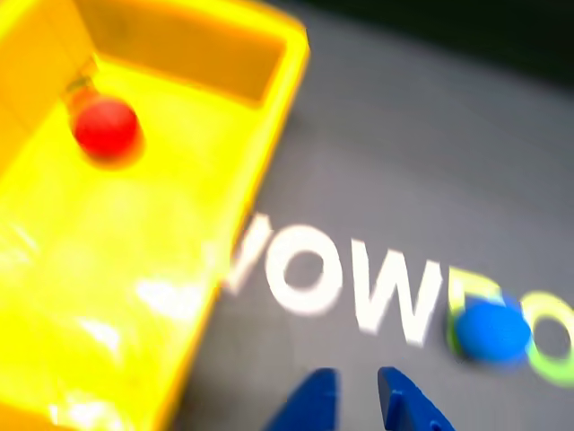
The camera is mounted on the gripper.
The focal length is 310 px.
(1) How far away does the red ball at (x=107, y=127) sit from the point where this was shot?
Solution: ~19.1 cm
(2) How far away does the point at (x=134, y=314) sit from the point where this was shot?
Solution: ~17.6 cm
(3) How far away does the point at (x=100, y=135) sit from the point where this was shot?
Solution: ~19.0 cm
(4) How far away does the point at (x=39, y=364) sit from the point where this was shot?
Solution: ~16.1 cm
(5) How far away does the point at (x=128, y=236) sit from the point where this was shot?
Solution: ~19.0 cm
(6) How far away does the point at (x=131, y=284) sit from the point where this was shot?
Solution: ~18.1 cm
